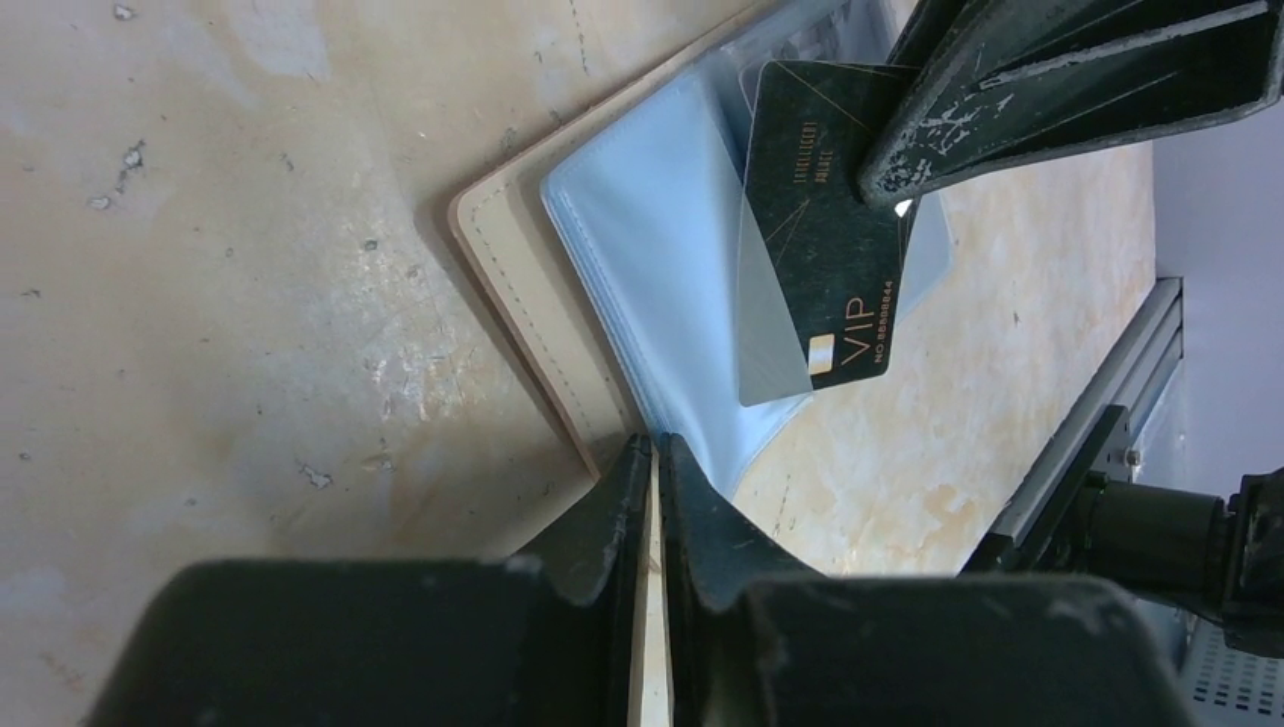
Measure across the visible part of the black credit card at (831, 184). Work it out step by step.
Actual span: about 8.3 cm
Opposite edges: (831, 64), (831, 385)
Span in the image = 385 - 64 = 321 px
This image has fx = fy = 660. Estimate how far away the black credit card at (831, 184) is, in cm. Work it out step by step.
Distance from the camera = focal length * actual span / span in the image = 660 * 8.3 / 321 = 17.1 cm
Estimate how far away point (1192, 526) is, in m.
0.328
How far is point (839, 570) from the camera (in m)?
0.221
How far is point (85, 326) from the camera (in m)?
0.088
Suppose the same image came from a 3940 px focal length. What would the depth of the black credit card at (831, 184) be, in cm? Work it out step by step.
Distance from the camera = focal length * actual span / span in the image = 3940 * 8.3 / 321 = 101.9 cm
